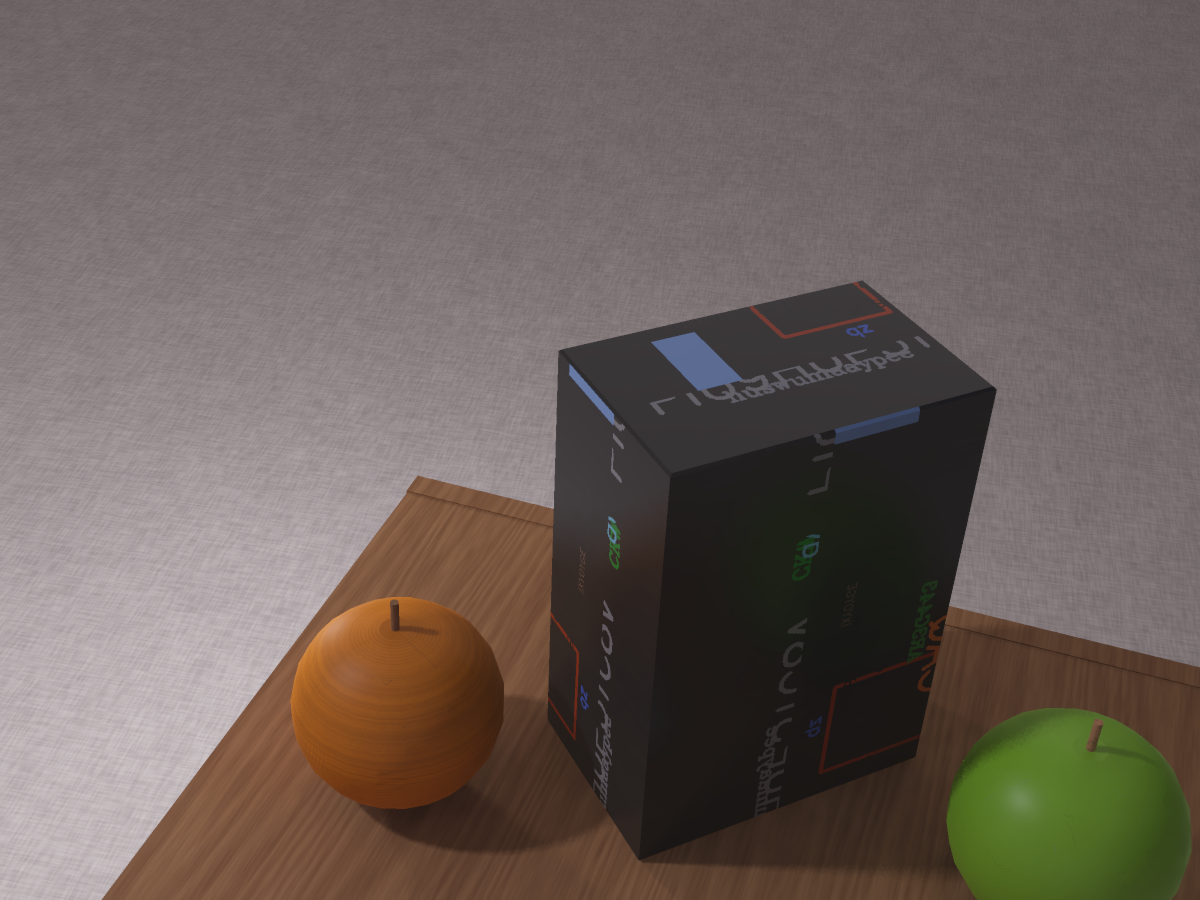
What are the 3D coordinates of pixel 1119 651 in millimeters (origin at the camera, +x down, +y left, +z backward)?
(71, -182, -558)

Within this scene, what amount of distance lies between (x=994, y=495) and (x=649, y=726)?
43.51 inches

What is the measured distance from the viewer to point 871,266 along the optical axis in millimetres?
1839

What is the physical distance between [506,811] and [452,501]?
0.157 meters

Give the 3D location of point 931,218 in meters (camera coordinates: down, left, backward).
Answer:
(-0.283, -0.405, -1.945)

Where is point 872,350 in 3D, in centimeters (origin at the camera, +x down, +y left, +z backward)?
(-2.8, -7.6, -44.2)

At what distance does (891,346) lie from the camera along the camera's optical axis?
444 mm

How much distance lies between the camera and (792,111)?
2.191 meters

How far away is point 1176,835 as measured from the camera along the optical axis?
1.405 feet

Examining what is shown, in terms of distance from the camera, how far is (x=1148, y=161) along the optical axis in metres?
2.105

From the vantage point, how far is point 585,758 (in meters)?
0.495

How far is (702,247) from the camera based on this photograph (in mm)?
1860

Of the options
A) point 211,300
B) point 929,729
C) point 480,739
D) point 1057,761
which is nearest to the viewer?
point 1057,761

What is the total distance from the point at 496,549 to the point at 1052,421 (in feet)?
3.666

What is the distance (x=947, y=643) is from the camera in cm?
55.8

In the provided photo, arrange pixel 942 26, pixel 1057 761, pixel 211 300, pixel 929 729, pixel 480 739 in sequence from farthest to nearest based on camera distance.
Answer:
pixel 942 26 > pixel 211 300 > pixel 929 729 > pixel 480 739 > pixel 1057 761

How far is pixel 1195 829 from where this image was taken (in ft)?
1.618

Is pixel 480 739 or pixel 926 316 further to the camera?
pixel 926 316

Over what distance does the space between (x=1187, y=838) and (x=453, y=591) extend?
25.8cm

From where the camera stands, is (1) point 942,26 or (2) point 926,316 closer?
(2) point 926,316

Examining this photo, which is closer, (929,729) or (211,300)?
(929,729)

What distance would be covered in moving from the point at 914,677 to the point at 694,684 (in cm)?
8.5

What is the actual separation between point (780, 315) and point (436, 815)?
18.3 centimetres
